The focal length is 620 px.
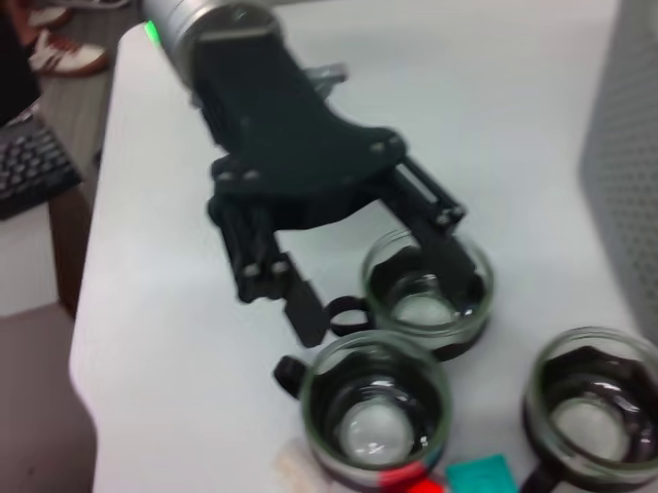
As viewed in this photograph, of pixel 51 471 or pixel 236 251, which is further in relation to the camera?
pixel 51 471

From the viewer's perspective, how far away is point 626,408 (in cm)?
33.1

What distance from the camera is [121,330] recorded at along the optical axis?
1.275 feet

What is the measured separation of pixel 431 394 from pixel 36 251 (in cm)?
53.3

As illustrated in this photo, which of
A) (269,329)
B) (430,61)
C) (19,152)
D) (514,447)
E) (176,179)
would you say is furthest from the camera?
(19,152)

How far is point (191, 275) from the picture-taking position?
1.350ft

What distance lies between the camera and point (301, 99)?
271mm

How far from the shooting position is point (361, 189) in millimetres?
257

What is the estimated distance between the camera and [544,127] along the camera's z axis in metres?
0.47

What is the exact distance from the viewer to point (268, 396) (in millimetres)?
355

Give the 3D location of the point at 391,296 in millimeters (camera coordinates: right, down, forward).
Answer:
(34, 28, 374)

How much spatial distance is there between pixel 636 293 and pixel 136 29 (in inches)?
19.33

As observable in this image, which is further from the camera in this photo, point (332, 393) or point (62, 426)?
point (62, 426)

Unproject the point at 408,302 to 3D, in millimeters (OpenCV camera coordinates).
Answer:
(46, 32, 385)

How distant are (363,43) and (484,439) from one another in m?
0.37

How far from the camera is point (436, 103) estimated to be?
0.50 meters

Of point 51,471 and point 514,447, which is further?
point 51,471

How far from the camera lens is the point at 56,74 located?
1.64 m

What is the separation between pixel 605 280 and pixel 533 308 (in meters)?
0.05

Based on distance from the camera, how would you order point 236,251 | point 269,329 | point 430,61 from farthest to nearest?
point 430,61 → point 269,329 → point 236,251

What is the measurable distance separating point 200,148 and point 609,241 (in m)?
0.30

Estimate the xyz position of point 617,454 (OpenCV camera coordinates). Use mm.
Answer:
(145, 105, 322)

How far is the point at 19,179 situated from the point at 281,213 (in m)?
0.60
